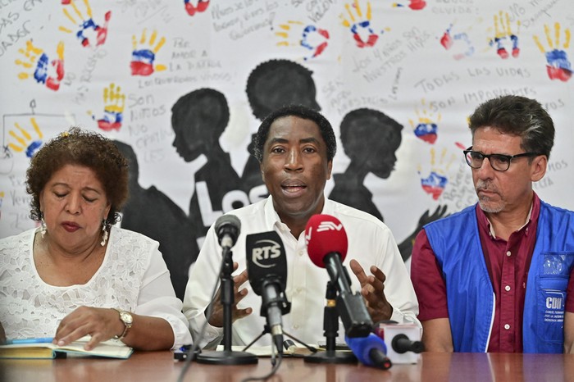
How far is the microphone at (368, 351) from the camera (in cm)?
212.3
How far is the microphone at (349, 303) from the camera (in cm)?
192.6
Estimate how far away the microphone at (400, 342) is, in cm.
222.9
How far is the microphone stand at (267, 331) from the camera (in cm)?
230.1
